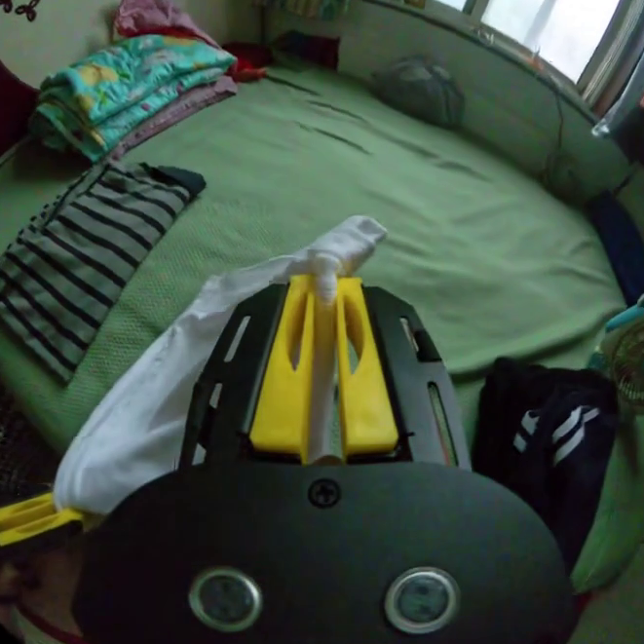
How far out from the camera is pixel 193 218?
1.334 ft

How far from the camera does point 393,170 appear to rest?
1.990 feet

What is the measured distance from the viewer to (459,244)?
52.2 centimetres

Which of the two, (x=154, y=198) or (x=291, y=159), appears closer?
(x=154, y=198)

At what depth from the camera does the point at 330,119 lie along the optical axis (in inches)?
26.74

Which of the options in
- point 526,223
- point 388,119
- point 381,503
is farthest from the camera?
point 388,119

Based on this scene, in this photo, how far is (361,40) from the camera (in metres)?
0.80

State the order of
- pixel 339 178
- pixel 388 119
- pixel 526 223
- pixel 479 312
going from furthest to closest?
pixel 388 119 > pixel 526 223 > pixel 339 178 > pixel 479 312

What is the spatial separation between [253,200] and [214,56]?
1.792 feet

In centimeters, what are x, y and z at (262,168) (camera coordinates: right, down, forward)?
(-12.9, -31.8, 50.6)

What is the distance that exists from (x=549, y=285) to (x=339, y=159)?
0.61 meters

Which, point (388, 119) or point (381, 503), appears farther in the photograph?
point (388, 119)

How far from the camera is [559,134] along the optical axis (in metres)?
0.75

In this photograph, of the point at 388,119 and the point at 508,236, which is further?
the point at 388,119

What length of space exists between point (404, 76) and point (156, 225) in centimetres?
109.4

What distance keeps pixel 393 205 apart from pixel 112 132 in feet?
2.11

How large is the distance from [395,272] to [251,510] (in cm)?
43.8

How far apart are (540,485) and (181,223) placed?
598 millimetres

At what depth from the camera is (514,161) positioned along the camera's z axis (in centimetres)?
92.1

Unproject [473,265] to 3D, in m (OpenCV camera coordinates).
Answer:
(0.310, -0.109, 0.495)

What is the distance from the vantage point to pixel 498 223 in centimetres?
61.1

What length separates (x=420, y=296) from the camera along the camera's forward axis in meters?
0.44

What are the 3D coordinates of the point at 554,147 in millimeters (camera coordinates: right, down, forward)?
(1087, -771, 800)
